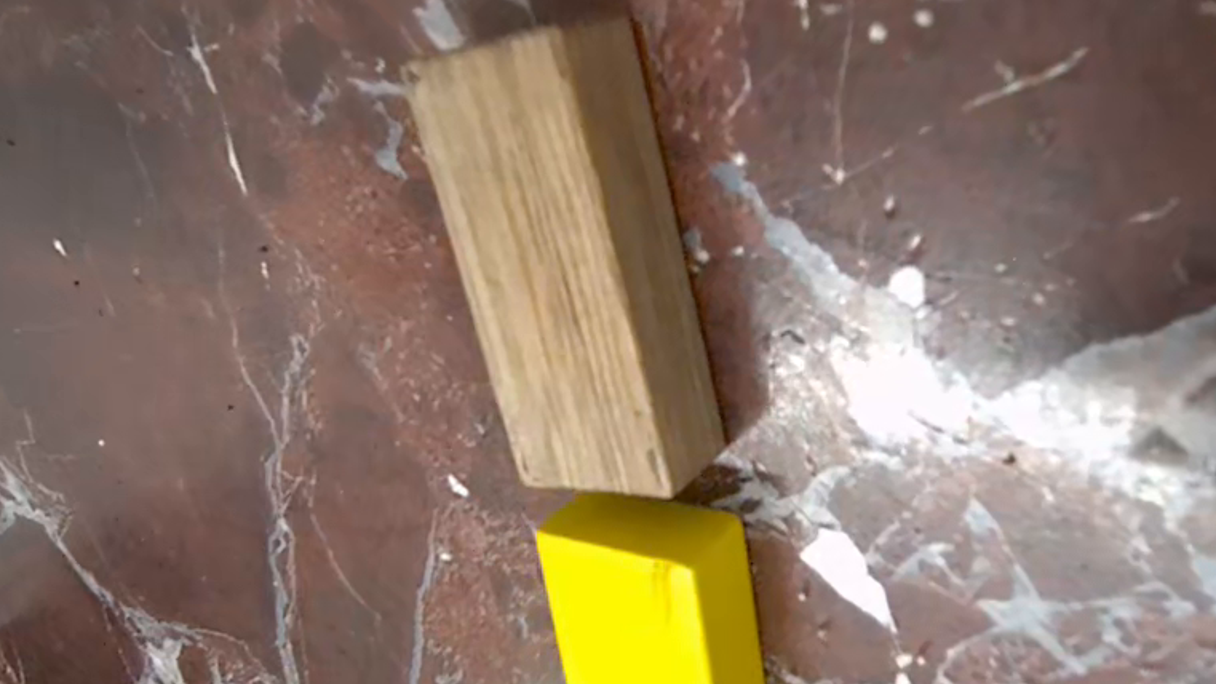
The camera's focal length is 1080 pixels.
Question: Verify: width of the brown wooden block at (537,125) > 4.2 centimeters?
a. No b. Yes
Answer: a

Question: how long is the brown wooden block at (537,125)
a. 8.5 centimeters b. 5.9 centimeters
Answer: b

